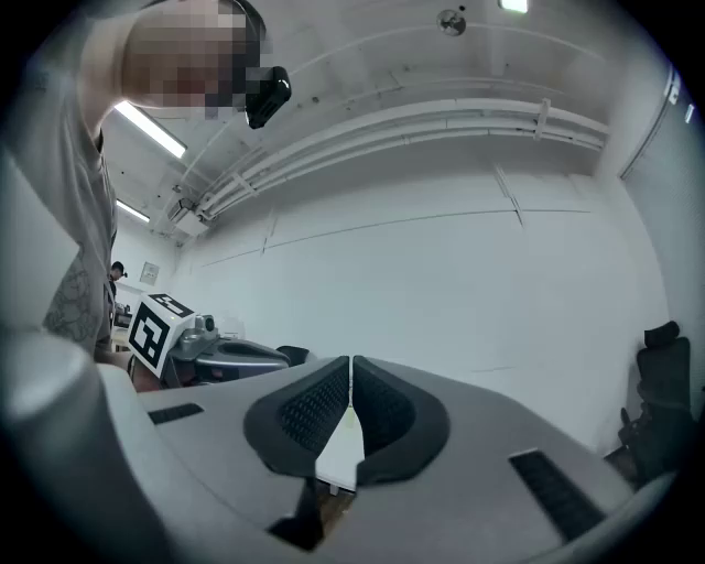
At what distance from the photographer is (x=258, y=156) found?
1.528 meters

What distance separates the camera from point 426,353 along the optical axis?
881 millimetres

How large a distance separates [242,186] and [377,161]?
4.733 feet

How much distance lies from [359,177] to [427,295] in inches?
49.83

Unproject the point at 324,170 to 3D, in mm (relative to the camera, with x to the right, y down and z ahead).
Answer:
(-357, -1267, 1729)

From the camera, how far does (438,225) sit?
106.5 centimetres

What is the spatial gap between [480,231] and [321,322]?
128.4cm

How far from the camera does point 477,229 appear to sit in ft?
3.128

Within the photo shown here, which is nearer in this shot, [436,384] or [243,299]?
[436,384]

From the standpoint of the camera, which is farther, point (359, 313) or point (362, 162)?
point (362, 162)

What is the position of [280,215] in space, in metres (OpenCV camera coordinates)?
(-0.859, -0.729, 1.757)

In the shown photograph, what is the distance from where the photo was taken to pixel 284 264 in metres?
1.486

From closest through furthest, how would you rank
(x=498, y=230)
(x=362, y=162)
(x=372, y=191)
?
1. (x=498, y=230)
2. (x=372, y=191)
3. (x=362, y=162)

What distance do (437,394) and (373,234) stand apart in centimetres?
124.1

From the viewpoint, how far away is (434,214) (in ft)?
3.609

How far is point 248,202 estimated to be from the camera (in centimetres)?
223.9

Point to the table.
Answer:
[338, 455]

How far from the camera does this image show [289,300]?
1.350 m
